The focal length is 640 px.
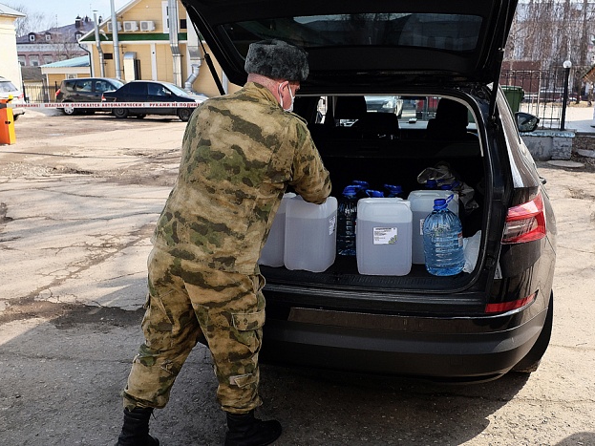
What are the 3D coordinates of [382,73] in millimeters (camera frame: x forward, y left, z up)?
(3337, -447, 789)

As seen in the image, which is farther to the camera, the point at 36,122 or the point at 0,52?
the point at 0,52

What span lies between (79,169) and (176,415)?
9.17 metres

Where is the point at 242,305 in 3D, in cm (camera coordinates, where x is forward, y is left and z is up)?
(262, 23, -34)

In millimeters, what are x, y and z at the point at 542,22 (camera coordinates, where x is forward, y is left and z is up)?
(43682, -16976, 13873)

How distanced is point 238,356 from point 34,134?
1721cm

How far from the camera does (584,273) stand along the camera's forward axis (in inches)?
207

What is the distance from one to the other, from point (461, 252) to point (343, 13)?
1.32 m

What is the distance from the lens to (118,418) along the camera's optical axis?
314 centimetres

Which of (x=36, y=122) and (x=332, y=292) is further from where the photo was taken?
(x=36, y=122)

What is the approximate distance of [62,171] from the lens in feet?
37.2

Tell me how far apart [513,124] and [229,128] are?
1.69 m

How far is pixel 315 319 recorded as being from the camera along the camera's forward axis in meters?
2.80

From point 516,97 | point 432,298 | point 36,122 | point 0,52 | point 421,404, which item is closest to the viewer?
point 432,298

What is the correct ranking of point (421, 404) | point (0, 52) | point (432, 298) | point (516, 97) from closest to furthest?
point (432, 298), point (421, 404), point (516, 97), point (0, 52)

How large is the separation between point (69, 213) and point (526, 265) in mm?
6227

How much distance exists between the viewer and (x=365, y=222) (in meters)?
3.20

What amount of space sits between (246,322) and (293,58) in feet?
3.65

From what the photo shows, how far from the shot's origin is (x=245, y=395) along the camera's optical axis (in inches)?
109

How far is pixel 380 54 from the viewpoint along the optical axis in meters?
3.23

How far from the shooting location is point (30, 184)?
9.84 m

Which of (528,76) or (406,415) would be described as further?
(528,76)

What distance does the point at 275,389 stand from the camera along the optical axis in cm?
345
